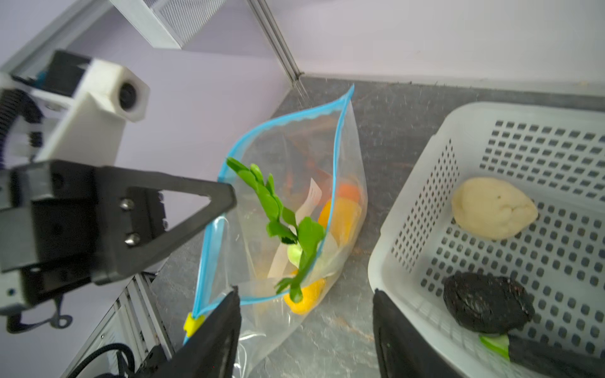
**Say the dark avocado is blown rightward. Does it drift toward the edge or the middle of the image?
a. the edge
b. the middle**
a. the edge

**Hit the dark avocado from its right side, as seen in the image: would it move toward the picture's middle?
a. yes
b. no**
a. yes

